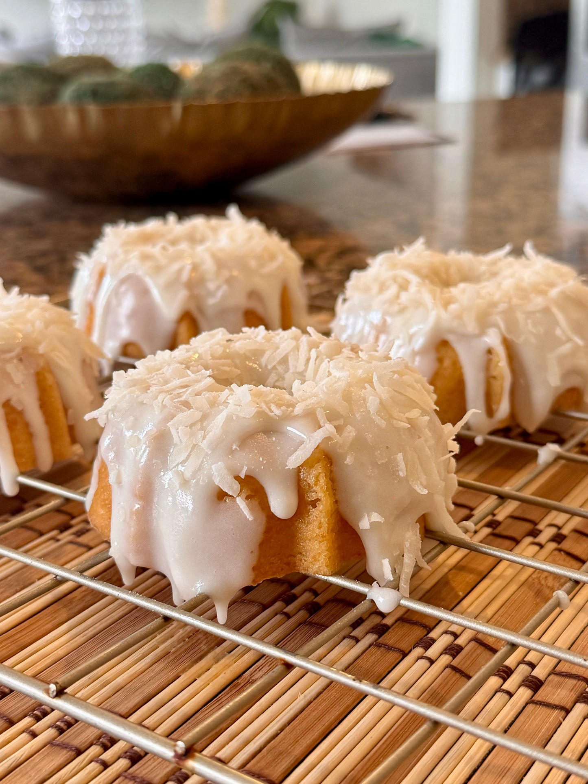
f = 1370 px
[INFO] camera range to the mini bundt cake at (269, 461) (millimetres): 349
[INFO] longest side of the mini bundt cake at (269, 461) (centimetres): 9.3
